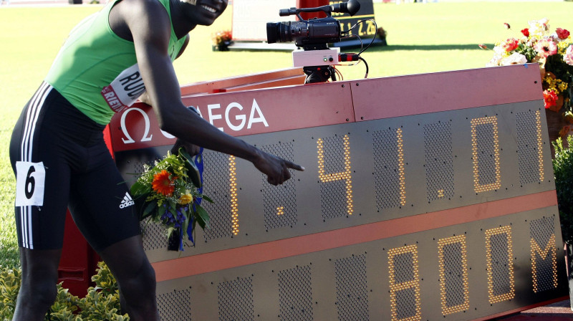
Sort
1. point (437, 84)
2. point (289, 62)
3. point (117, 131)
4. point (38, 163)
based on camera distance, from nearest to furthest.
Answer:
point (38, 163) < point (117, 131) < point (437, 84) < point (289, 62)

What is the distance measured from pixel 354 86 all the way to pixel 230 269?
118 centimetres

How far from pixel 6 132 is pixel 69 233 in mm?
8538

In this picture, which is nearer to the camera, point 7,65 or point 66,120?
point 66,120

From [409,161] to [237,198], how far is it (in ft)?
3.34

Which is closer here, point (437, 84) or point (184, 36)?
point (184, 36)

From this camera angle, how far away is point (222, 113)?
3801 mm

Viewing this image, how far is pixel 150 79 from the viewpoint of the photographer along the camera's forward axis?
2.89 m

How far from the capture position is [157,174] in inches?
134

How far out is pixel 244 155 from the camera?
307 cm

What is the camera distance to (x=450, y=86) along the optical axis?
4309mm

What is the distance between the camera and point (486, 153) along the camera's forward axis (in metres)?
4.37

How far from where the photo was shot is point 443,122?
4.27 m

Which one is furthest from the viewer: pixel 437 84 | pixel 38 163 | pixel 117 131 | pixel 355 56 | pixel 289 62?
pixel 289 62

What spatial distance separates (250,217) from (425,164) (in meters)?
1.07

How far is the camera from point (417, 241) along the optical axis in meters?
4.22

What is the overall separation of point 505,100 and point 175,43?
7.15 feet

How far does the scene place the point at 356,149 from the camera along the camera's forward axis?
13.3 ft

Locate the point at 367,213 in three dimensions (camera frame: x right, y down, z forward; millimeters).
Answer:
(437, 287, 4074)

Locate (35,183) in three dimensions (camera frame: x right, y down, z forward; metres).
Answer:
(-0.99, 0.09, 3.00)

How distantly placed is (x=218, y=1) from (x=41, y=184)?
102cm

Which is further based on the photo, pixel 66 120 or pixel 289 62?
pixel 289 62

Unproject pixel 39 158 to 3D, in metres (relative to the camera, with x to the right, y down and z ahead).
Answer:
(-0.98, -0.01, 3.02)
